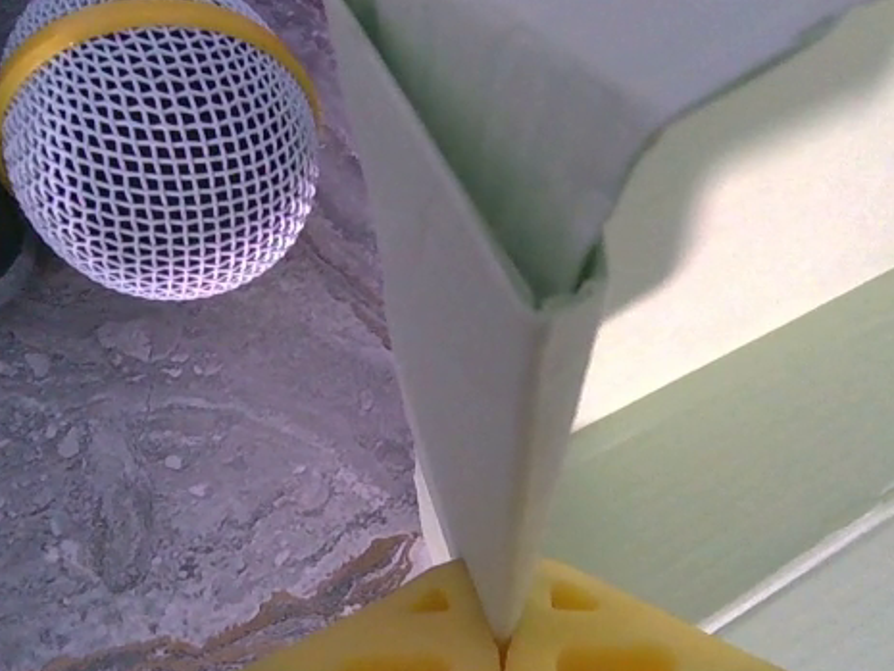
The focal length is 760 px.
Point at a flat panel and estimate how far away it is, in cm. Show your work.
Pixel: (864, 443)
Endpoints: (765, 336), (858, 515)
Size in the image = sqrt((858 - 765)^2 + (515 - 336)^2) = 202 px
Actual size: about 3.8 cm
Depth = focal length * actual size / size in the image = 760 * 3.8 / 202 = 14.3 cm
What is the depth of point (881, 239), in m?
0.153
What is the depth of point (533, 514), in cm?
6.4
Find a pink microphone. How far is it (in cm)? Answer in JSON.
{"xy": [154, 133], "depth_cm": 10.9}
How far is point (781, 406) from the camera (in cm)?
14.6
